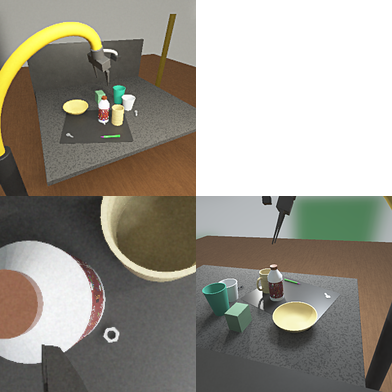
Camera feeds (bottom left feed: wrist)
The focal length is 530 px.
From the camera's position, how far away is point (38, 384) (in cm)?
37.9

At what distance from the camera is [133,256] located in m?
0.369

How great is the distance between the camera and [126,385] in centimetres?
37.4

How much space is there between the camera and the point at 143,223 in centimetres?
36.8
